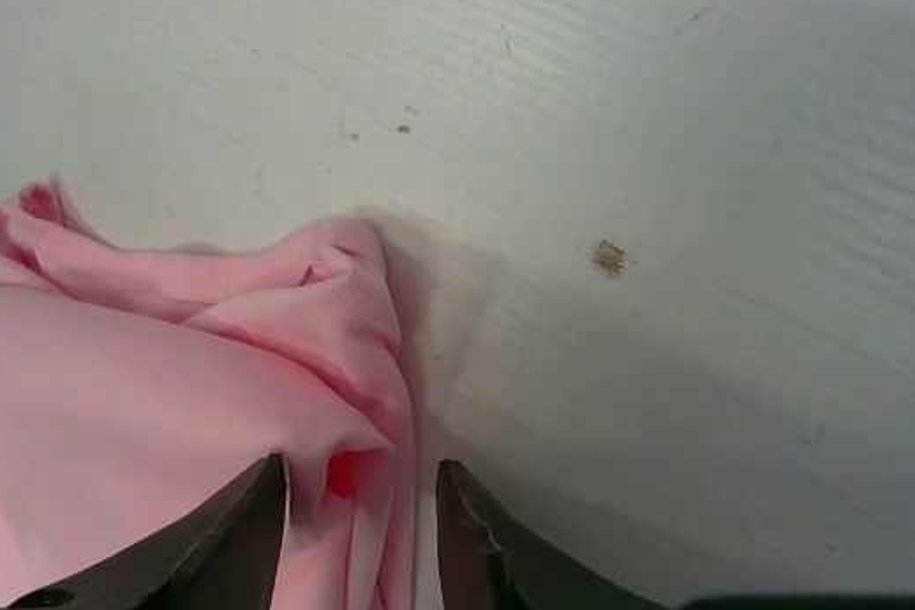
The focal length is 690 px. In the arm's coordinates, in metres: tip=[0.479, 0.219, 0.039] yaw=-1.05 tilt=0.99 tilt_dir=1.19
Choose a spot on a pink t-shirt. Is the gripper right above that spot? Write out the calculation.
Pink t-shirt: pixel (159, 406)
Spot straight below the gripper: (370, 472)
Offset right in the image ≈ -0.063 m
Offset up in the image ≈ 0.009 m
Image right, in the arm's axes = (cos(yaw), sin(yaw)) = (cos(-1.05), sin(-1.05)) = (0.498, -0.867)
Image up, in the arm's axes = (-sin(yaw), cos(yaw)) = (0.867, 0.498)
Move = offset right * image right + offset up * image up = -0.063 * (0.498, -0.867) + 0.009 * (0.867, 0.498) = (-0.024, 0.059) m
Target = tip + move = (0.479, 0.219) + (-0.024, 0.059) = (0.455, 0.278) m
Distance to move = sqrt((-0.024)^2 + 0.059^2) = 0.064 m
Lined up (within 0.02 m)? 0.064 >= 0.02, so no
